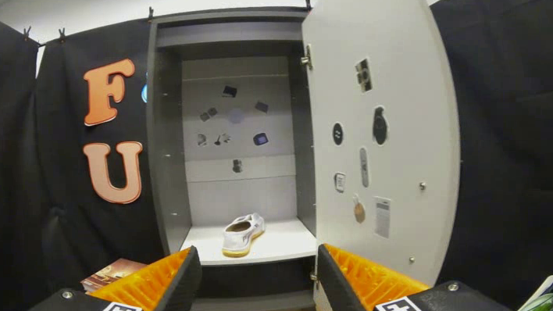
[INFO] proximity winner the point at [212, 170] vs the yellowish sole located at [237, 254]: yellowish sole located at [237, 254]
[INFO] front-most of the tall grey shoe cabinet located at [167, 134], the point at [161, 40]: point at [161, 40]
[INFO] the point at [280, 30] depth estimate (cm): 52.1
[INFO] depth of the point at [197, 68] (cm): 72.8
